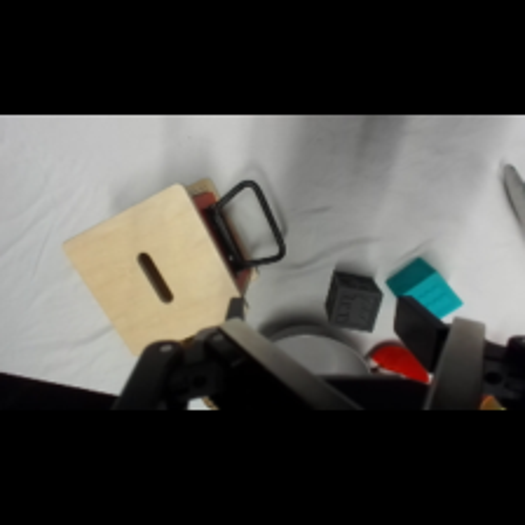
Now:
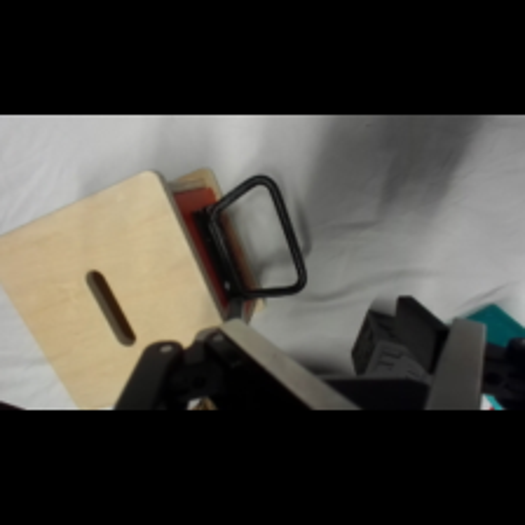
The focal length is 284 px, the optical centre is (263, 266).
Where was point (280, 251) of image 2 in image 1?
[265, 234]
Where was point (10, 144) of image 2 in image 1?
[55, 170]
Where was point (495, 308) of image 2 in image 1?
[421, 260]
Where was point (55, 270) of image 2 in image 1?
[115, 255]
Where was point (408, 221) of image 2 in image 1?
[353, 203]
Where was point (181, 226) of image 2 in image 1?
[200, 217]
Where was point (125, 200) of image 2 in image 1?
[162, 204]
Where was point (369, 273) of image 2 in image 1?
[331, 243]
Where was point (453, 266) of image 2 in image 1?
[388, 232]
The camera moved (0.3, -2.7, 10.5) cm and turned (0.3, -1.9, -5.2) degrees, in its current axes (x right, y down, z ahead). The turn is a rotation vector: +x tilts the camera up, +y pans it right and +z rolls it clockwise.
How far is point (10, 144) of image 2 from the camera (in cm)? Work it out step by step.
Same point in image 1: (55, 170)
Lens distortion: small
Corrected for the turn = (55, 170) rotated by (-0.3, 1.9, 5.2) degrees = (79, 156)
Parallax in x = 79 - 10 = 69 px
Pixels from centre = 79 - 263 = -184 px
Depth = (focal length · move right - pixels from centre · move ahead) / parallax = (284 · 0.3 - (-184) · 10.5) / 69 = (85.2 - (-1932)) / 69 = 2017.2 / 69 = 29.2 cm
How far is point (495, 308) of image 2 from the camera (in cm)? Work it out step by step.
Same point in image 1: (421, 260)
Lens distortion: small
Corrected for the turn = (421, 260) rotated by (-0.3, 1.9, 5.2) degrees = (433, 276)
Parallax in x = 433 - 495 = -62 px
Pixels from centre = 433 - 263 = 170 px
Depth = (focal length · move right - pixels from centre · move ahead) / parallax = (284 · 0.3 - 170 · 10.5) / (-62) = (85.2 - 1785) / (-62) = -1699.8 / (-62) = 27.4 cm
